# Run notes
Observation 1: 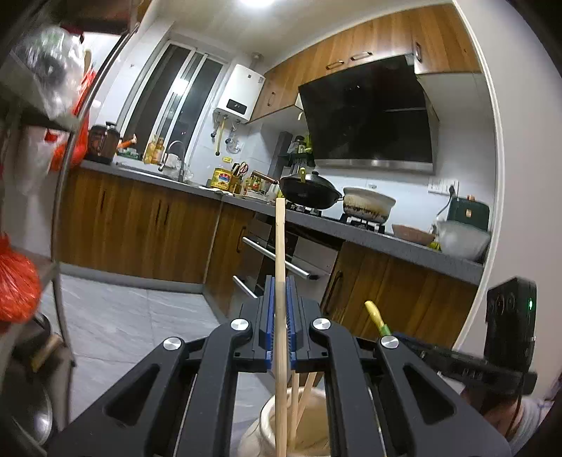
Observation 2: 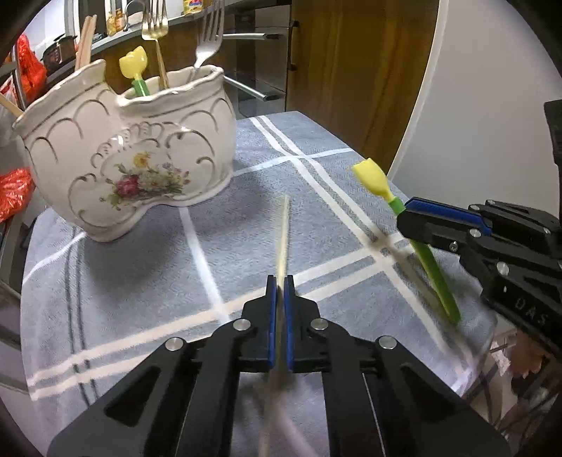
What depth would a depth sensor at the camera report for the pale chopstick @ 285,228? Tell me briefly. It's about 15.9 cm away.
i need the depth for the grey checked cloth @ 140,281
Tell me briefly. It's 12.8 cm away.
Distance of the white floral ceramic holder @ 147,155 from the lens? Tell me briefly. The camera is 11.4 cm from the white floral ceramic holder @ 147,155.
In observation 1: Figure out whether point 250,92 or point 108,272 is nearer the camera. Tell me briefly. Point 108,272, I think.
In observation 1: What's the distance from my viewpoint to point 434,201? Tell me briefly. Around 87.4 cm.
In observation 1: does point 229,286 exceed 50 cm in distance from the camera Yes
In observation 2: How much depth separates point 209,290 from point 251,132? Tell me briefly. Something like 10.5 cm.
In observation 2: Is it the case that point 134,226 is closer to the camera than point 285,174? Yes
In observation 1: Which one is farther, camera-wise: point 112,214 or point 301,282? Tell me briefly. Farther: point 112,214
